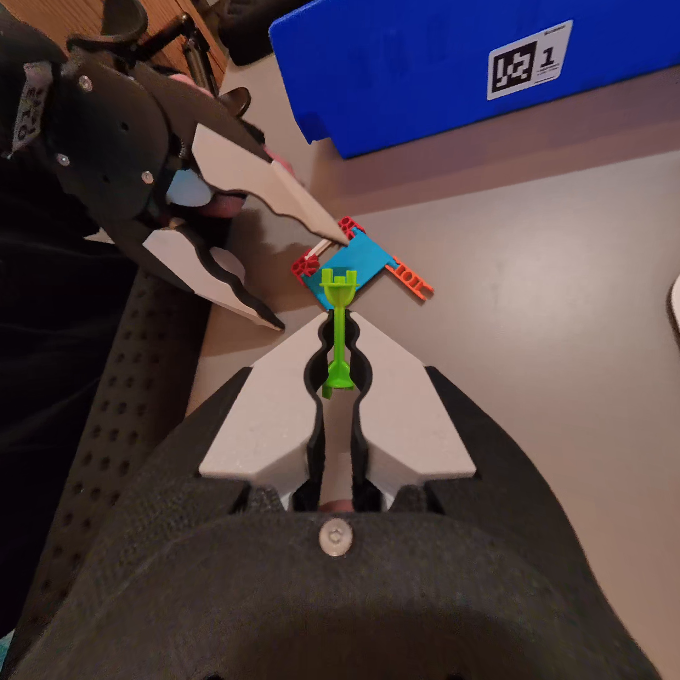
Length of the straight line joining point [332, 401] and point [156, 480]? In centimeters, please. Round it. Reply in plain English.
Close to 13 cm.

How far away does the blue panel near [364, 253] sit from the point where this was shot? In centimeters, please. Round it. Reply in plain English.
The camera is 21 cm from the blue panel near [364, 253].

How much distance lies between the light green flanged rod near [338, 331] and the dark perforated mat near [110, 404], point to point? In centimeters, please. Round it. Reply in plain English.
Roughly 23 cm in a straight line.

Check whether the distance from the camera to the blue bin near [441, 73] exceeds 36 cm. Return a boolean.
False

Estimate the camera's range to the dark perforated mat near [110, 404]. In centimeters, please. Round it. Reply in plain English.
Around 24 cm.

